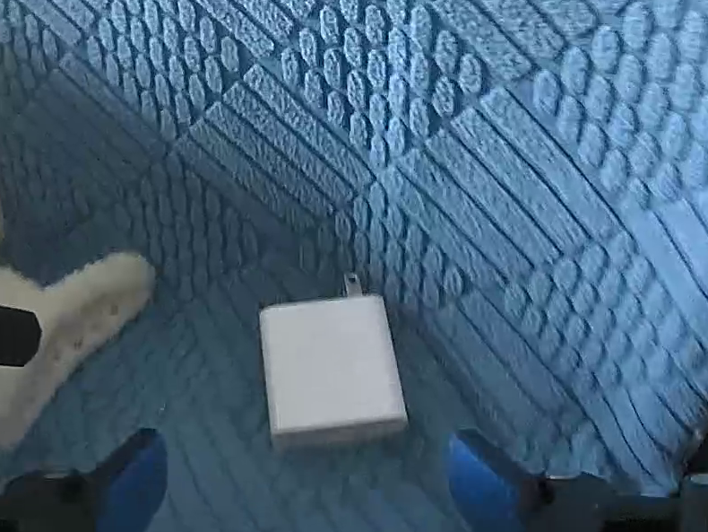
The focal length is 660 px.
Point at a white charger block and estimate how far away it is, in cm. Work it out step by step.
Pixel: (329, 358)
Edges: (322, 300), (341, 443)
Apparent size = sqrt((341 - 322)**2 + (443 - 300)**2) = 144 px
Real size ~ 5.7 cm
Depth = focal length * real size / apparent size = 660 * 5.7 / 144 = 26.1 cm
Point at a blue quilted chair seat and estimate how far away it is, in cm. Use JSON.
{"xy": [518, 30], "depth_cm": 17.8}
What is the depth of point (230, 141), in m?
0.26
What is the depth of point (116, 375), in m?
0.29
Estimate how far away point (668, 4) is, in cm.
14.9
